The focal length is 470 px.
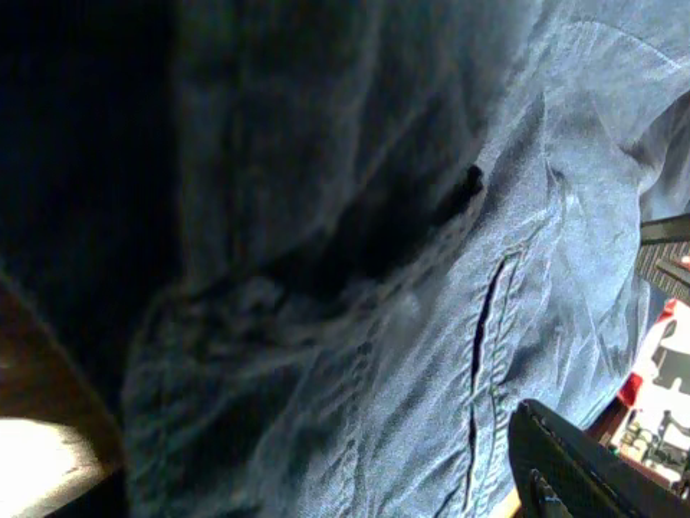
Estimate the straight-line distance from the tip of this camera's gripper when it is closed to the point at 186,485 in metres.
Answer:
0.035

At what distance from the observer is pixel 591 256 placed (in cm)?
20.1

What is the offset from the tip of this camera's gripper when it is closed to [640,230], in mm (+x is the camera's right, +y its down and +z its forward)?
(160, -49, 154)

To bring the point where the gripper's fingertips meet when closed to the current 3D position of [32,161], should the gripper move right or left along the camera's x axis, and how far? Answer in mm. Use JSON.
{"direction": "left", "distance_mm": 43}

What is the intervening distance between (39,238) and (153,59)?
0.092ft

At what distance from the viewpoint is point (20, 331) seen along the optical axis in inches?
2.56

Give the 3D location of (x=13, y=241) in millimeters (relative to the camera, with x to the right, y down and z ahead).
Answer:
(-42, -2, 61)

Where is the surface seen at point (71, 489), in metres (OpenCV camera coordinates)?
(-0.044, 0.038, 0.078)

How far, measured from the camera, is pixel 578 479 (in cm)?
6.5

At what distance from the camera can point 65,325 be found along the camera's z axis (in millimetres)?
68

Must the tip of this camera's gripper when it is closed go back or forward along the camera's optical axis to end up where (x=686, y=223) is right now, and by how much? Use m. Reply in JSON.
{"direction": "forward", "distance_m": 0.145}

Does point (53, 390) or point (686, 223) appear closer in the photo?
point (53, 390)

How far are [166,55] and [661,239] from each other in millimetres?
260

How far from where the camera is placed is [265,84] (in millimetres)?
76

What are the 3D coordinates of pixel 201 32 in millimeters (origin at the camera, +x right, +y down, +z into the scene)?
(-20, -32, 67)

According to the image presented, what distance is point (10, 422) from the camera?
6.8 centimetres

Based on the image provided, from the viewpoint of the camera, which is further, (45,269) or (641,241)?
(641,241)

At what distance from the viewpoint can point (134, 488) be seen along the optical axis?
0.063 metres

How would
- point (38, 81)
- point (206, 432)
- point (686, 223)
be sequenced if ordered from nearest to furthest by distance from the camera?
point (38, 81) < point (206, 432) < point (686, 223)

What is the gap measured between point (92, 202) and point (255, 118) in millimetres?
27

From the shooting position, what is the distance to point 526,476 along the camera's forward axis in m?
0.086

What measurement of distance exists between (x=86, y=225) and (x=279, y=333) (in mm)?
39

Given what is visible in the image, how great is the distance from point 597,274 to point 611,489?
6.93 inches

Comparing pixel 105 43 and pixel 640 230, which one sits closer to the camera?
pixel 105 43

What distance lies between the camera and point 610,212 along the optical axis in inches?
7.91

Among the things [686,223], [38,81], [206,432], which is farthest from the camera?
[686,223]
